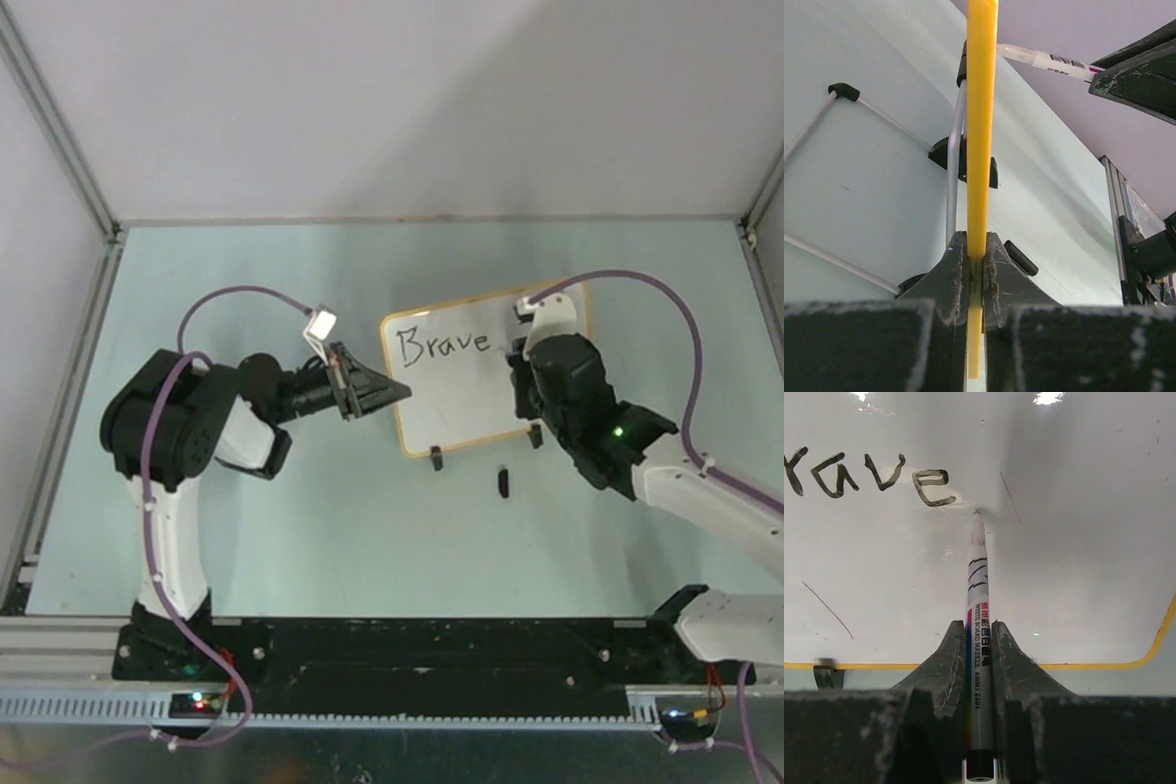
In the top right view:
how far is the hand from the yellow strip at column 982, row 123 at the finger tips 7.2 cm
